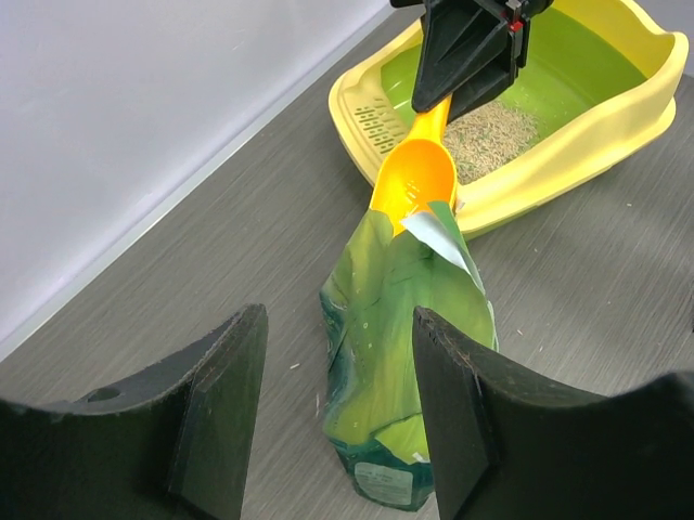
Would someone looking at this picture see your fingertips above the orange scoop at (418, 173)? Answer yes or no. No
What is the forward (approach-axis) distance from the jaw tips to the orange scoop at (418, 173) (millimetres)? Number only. 172
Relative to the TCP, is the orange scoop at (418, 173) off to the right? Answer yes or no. Yes
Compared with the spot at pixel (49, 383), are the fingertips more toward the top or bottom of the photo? Top
